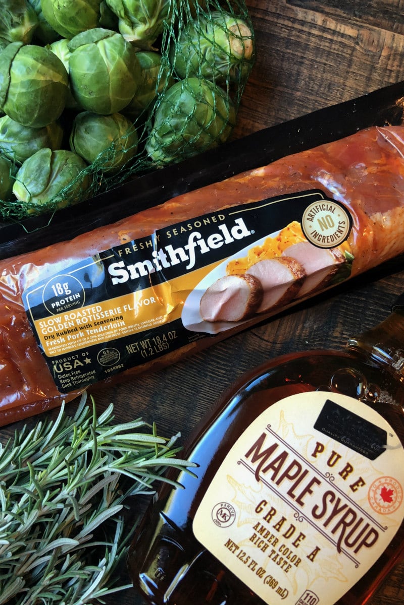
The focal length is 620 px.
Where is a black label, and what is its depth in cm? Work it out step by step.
Location: (351, 430)
Edge pixels: (319, 412), (385, 449)
Size in pixels = √((385 − 319)² + (449 − 412)²) = 76 px
Real size ≈ 2.8 cm
Depth = focal length × real size ÷ size in pixels = 620 × 2.8 ÷ 76 = 22.8 cm
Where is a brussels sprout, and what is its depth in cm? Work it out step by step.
Location: (190, 120)
Edge pixels: (149, 155), (224, 91)
Size in pixels = √((224 − 149)² + (155 − 91)²) = 99 px
Real size ≈ 4.3 cm
Depth = focal length × real size ÷ size in pixels = 620 × 4.3 ÷ 99 = 26.9 cm
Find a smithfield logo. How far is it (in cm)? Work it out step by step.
Location: (179, 253)
Edge pixels: (111, 278), (247, 228)
Size in pixels = √((247 − 111)² + (278 − 228)²) = 145 px
Real size ≈ 6.0 cm
Depth = focal length × real size ÷ size in pixels = 620 × 6.0 ÷ 145 = 25.7 cm
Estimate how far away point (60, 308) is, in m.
0.251
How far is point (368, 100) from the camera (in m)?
0.286
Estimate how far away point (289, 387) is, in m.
0.243
